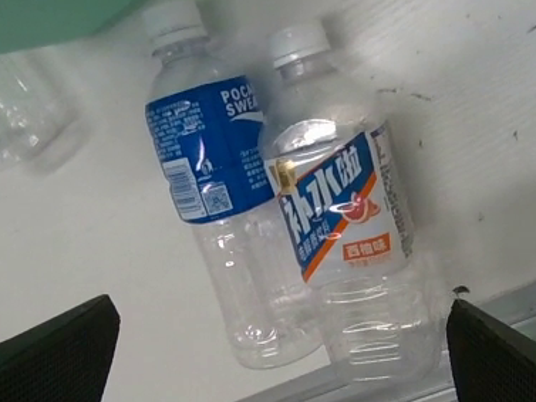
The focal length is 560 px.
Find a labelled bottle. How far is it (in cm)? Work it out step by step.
Position in the image: (204, 115)
Opposite edges: (166, 2), (286, 364)
Span in the image = √((286 − 166)² + (364 − 2)²) = 381 px
Physical span ≈ 20.9 cm
Depth = focal length × physical span ÷ span in the image = 560 × 20.9 ÷ 381 = 30.7 cm
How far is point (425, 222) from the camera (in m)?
0.33
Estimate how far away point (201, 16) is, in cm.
32.3
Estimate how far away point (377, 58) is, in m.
0.31
